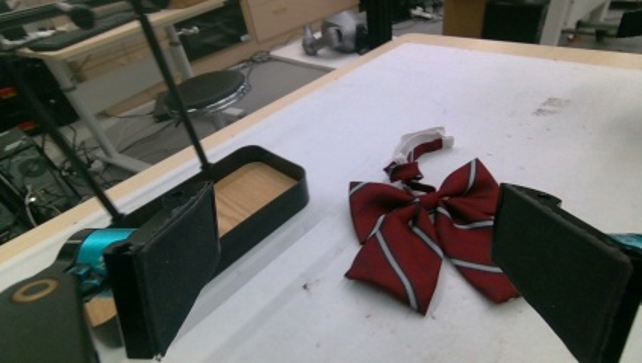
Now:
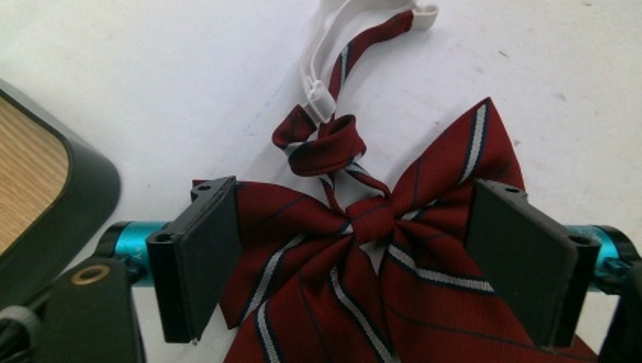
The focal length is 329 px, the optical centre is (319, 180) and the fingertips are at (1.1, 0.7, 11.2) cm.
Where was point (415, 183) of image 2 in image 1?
[446, 186]
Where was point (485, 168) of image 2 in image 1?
[479, 183]
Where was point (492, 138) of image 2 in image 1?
[480, 171]
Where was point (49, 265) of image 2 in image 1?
[284, 215]
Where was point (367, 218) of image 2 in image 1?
[425, 197]
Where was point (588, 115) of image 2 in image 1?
[537, 174]
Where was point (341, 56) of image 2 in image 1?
[411, 152]
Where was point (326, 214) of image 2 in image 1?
[405, 194]
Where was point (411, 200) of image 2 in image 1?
[445, 192]
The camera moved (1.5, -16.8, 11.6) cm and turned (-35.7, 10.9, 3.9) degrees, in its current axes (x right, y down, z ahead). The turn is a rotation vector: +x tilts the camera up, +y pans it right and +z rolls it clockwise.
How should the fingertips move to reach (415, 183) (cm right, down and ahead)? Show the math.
Match in image 1: (446, 186)
Lens distortion: small
Without the rotation = (446, 186) rotated by (35.7, -10.9, -3.9) degrees = (388, -50)
Shift in y = -50 - 183 = -233 px
Pixels from centre = -50 - 180 = -230 px
Depth = (focal length * move down - pixels from centre * move ahead) / shift = (329 * (-16.8) - (-230) * 11.6) / (-233) = (-5527.2 - (-2668)) / (-233) = -2859.2 / (-233) = 12.3 cm
Right of the camera = (x - centre x) * depth / focal length = (415 - 319) * 12.3 / 329 = 3.6 cm
Down from the camera = (y - centre y) * depth / focal length = (183 - 180) * 12.3 / 329 = 0.1 cm
Offset = (right, down, depth) - fingertips = (3.6, 0.1, 12.3) - (1.1, 0.7, 11.2) = (2.5, -0.6, 1.1) cm
Would the fingertips close on that exact spot? maybe
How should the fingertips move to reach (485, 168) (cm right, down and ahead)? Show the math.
Match in image 1: (479, 183)
Lens distortion: small
Without the rotation = (479, 183) rotated by (35.7, -10.9, -3.9) degrees = (424, -54)
Shift in y = -54 - 168 = -222 px
Pixels from centre = -54 - 180 = -234 px
Depth = (focal length * move down - pixels from centre * move ahead) / shift = (329 * (-16.8) - (-234) * 11.6) / (-222) = (-5527.2 - (-2714.4)) / (-222) = -2812.8 / (-222) = 12.7 cm
Right of the camera = (x - centre x) * depth / focal length = (485 - 319) * 12.7 / 329 = 6.4 cm
Down from the camera = (y - centre y) * depth / focal length = (168 - 180) * 12.7 / 329 = -0.5 cm
Offset = (right, down, depth) - fingertips = (6.4, -0.5, 12.7) - (1.1, 0.7, 11.2) = (5.3, -1.2, 1.5) cm
Would the fingertips close on that exact spot? no
